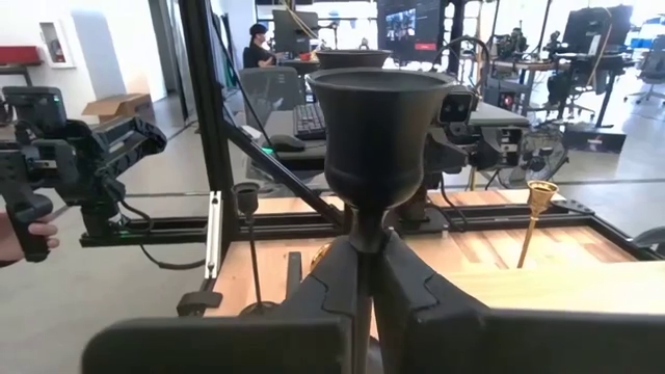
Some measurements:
Input: How far away does the point at [63, 328] sit from the point where this was shot?
Output: About 1.47 m.
Input: Find the depth of the point at [423, 271].
Output: Roughly 0.08 m from the viewpoint.
Input: Is the point at [169, 158] or is the point at [657, 235] the farther one from the camera?
Output: The point at [169, 158] is more distant.
Input: Which sits in front relative to the camera, the point at [291, 44] or the point at [52, 39]?
Output: the point at [291, 44]
Input: Is the point at [152, 172] at less than 2 m from the camera? Reply YES or NO.
Output: NO
Input: Distance from the point at [152, 172] to the point at [63, 328]?
Output: About 2.20 m.
